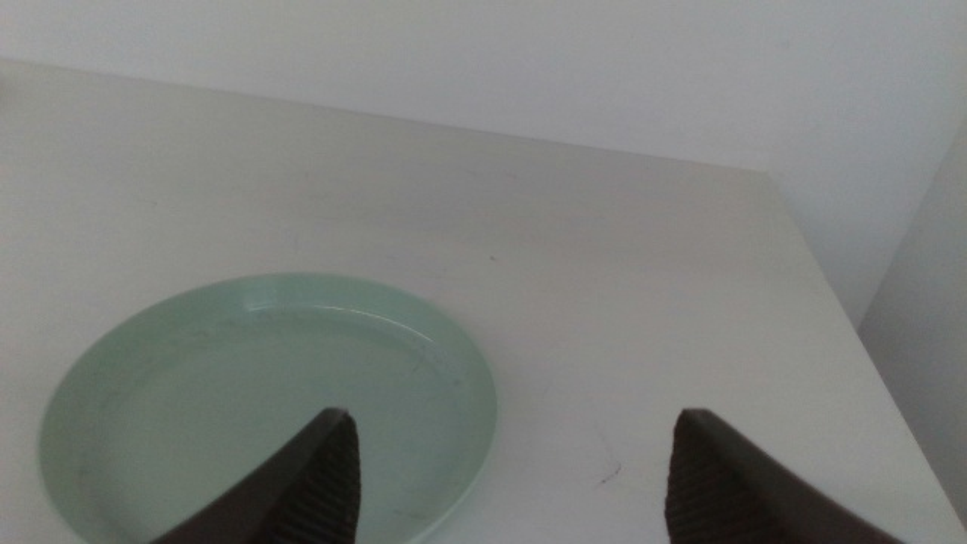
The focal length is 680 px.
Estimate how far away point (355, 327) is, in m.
0.370
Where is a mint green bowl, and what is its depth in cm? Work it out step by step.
Pixel: (197, 387)
Edge pixels: (49, 408), (494, 408)
Size in pixels = 494 - 49 = 445 px
Real size ≈ 19.0 cm
Depth = focal length * real size / size in pixels = 680 * 19.0 / 445 = 29.0 cm
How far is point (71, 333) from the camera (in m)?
0.347
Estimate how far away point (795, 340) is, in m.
0.414
